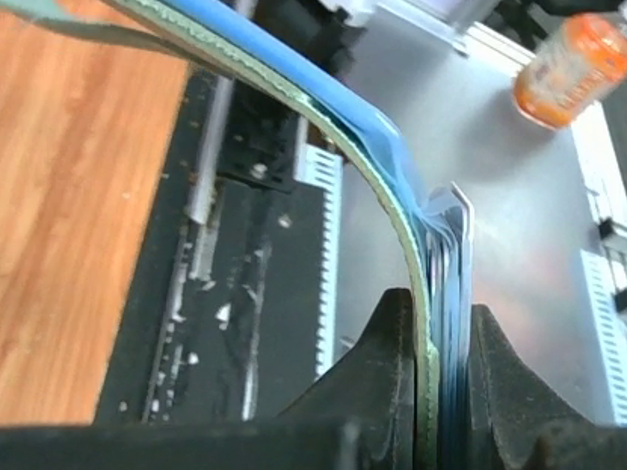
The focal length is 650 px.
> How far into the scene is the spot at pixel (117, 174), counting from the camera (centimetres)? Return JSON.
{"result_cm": 54.4}
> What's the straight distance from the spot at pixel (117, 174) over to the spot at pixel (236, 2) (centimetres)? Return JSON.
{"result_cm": 27.4}
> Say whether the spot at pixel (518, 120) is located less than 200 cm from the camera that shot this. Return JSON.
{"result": true}
